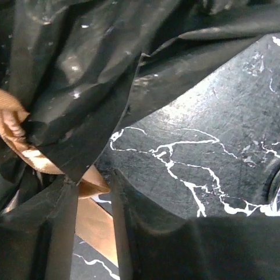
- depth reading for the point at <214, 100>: 0.157 meters
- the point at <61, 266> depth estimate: 0.085 meters
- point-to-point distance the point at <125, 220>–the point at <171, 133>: 0.085 meters
